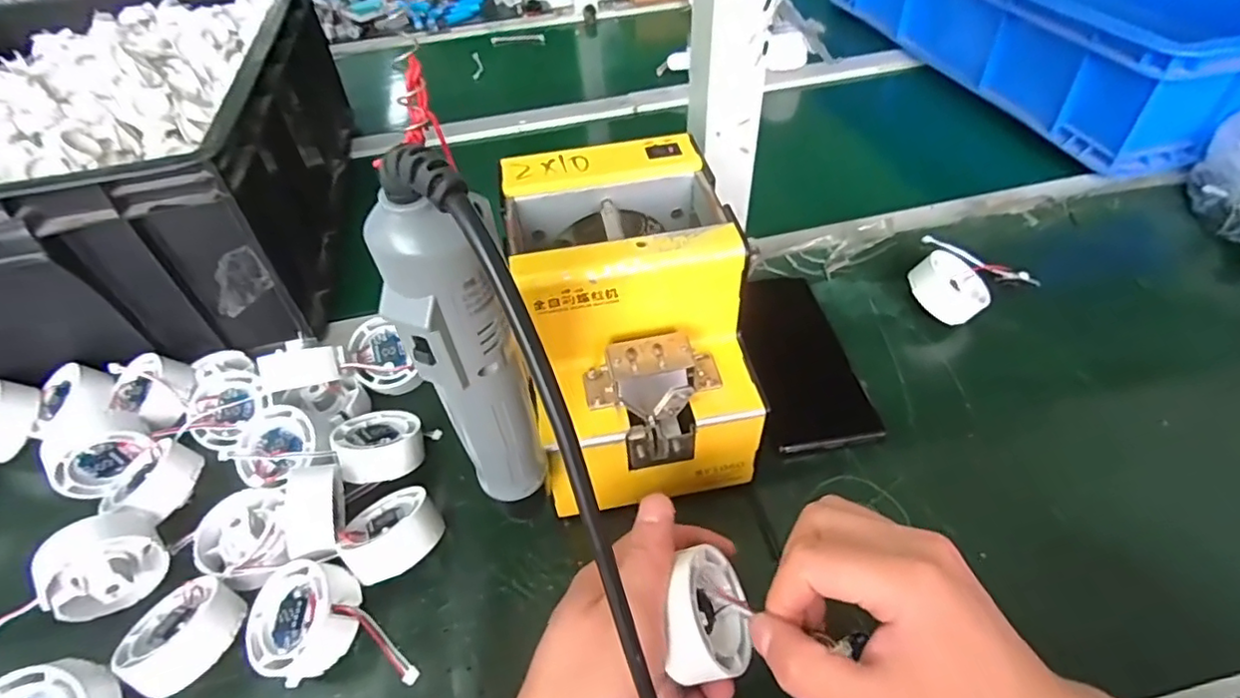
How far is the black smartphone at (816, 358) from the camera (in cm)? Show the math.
Edges: (781, 278), (830, 448)
True size across the line of sight ≈ 13.3 cm
Apparent size = √((830 - 781)² + (448 - 278)²) = 177 px
Focal length ≈ 600 px
Depth = focal length · true size / apparent size = 600 · 13.3 / 177 = 45.1 cm
